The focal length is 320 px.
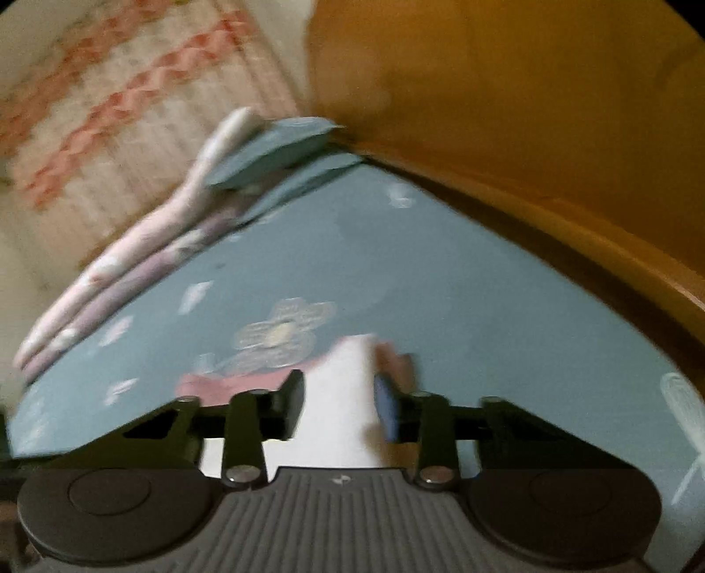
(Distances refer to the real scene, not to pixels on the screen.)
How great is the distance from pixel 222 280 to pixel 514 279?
55.5 centimetres

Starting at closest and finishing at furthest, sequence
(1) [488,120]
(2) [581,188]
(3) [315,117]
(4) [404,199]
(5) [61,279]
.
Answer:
1. (2) [581,188]
2. (1) [488,120]
3. (4) [404,199]
4. (3) [315,117]
5. (5) [61,279]

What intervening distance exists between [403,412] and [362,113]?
30.94 inches

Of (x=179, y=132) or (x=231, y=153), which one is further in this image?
(x=179, y=132)

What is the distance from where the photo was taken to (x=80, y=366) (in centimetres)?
74.6

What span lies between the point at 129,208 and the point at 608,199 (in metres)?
2.79

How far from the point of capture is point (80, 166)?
6.050 feet

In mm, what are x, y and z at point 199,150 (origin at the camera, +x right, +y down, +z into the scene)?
(-1025, -1116, 2055)

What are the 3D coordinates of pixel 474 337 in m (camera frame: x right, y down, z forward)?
(0.112, 0.029, 0.261)

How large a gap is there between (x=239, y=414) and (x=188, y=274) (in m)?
0.84

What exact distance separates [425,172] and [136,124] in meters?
2.42

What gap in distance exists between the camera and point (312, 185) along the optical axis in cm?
90.5

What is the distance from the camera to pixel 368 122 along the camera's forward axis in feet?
2.29

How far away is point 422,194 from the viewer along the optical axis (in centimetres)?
52.2

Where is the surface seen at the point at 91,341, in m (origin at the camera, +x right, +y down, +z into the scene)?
(-0.835, 0.128, 0.866)

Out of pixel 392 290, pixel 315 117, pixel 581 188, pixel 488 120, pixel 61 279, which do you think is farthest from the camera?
pixel 61 279

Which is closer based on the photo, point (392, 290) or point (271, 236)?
point (392, 290)

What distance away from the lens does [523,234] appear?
305 mm

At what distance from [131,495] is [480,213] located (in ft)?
1.39

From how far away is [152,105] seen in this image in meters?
1.79

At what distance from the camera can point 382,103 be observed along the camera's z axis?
1.797 ft

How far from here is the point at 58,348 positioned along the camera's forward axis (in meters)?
1.03

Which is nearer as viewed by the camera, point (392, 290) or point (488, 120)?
point (488, 120)
